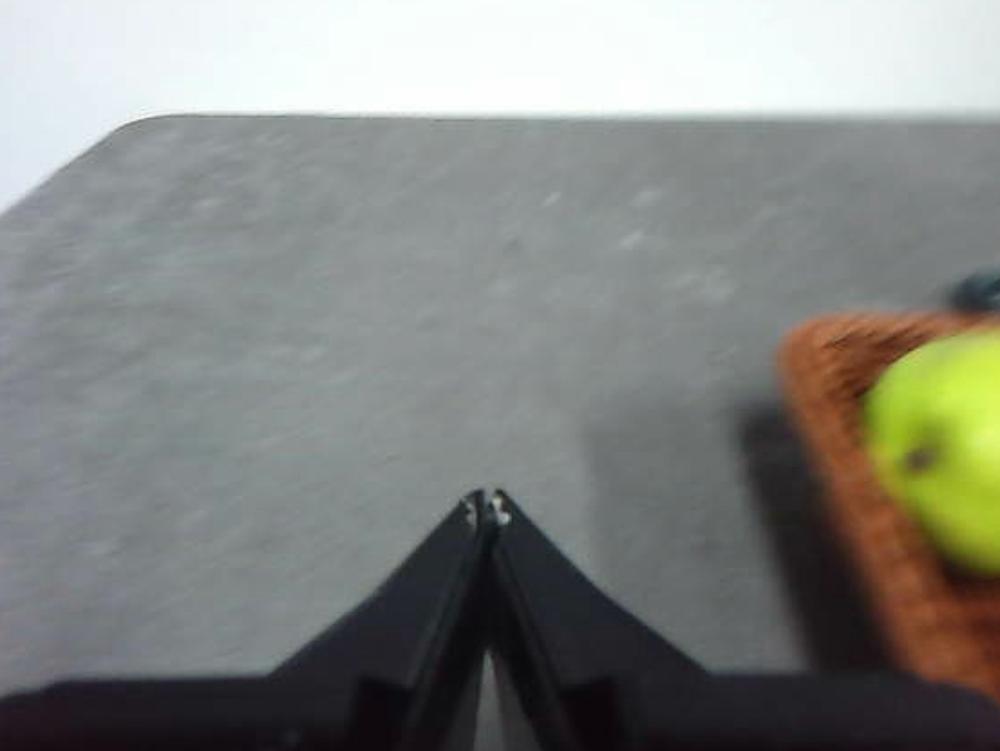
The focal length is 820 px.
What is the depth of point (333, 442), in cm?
34.7
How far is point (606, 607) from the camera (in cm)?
9.3
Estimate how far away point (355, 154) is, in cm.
66.4
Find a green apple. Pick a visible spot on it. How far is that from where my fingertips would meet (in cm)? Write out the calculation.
Where the fingertips would meet: pixel (486, 518), depth ≈ 13.3 cm
Green apple: pixel (957, 415), depth ≈ 23.8 cm
Forward = object depth − fingertip depth = 23.8 − 13.3 = 10.5 cm
Right of the fingertips ≈ 13.5 cm
Down from the fingertips ≈ -0.9 cm
Distance = √(forward² + right² + down²) = √(10.5² + 13.5² + (-0.9)²) = 17.1 cm
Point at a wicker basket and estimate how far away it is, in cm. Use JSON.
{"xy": [977, 632], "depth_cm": 24.7}
